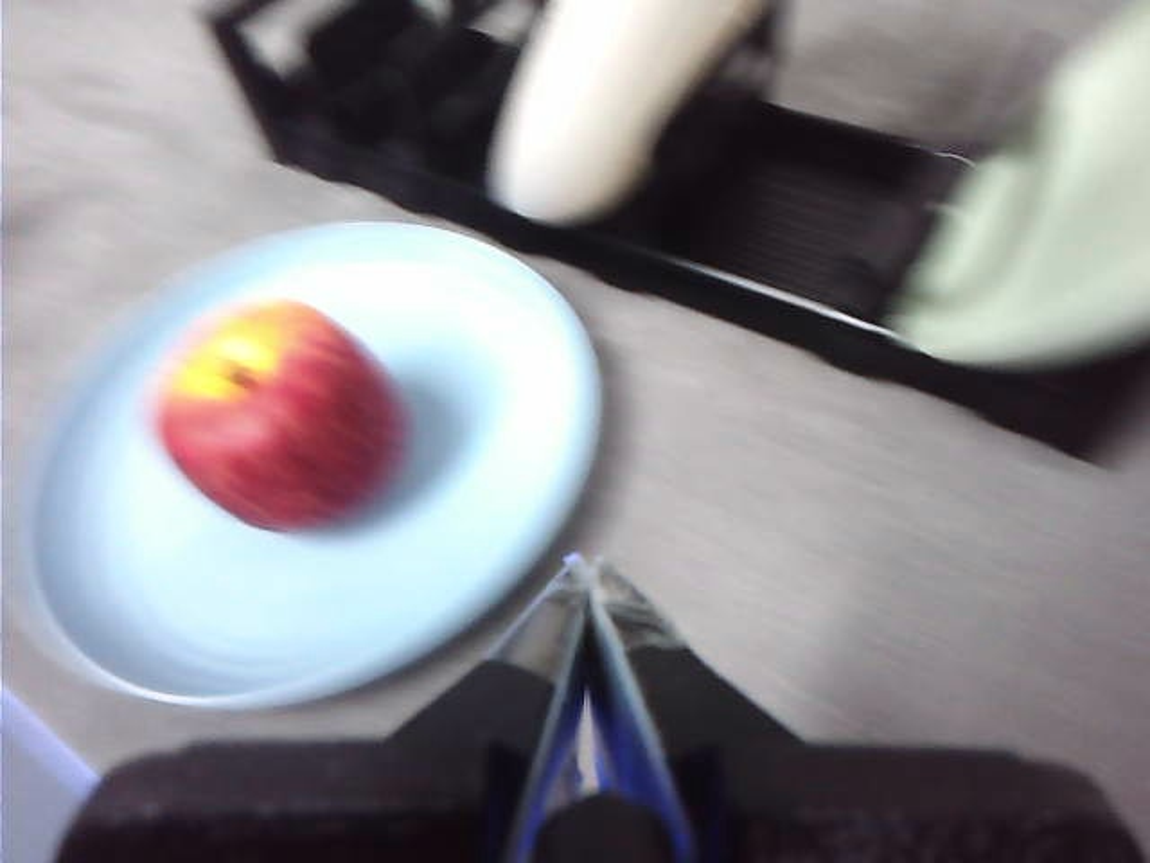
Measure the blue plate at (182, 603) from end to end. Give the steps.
Real span: about 19.9 cm
Opposite edges: (93, 674), (520, 265)
Apparent span = sqrt((520 - 93)^2 + (674 - 265)^2) = 591 px
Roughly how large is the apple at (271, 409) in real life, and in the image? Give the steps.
Real span: about 7.4 cm
Opposite edges: (194, 332), (363, 501)
Apparent span = sqrt((363 - 194)^2 + (501 - 332)^2) = 239 px
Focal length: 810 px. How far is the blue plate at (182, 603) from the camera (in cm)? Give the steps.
Distance from the camera = focal length * real span / apparent span = 810 * 19.9 / 591 = 27.3 cm
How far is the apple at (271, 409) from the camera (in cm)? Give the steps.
Distance from the camera = focal length * real span / apparent span = 810 * 7.4 / 239 = 25.1 cm
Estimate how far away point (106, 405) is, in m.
0.31
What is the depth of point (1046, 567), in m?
0.25
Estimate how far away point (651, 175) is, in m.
0.29
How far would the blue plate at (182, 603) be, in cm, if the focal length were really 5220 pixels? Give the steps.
Distance from the camera = focal length * real span / apparent span = 5220 * 19.9 / 591 = 175.8 cm
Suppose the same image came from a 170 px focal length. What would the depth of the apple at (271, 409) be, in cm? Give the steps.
Distance from the camera = focal length * real span / apparent span = 170 * 7.4 / 239 = 5.3 cm
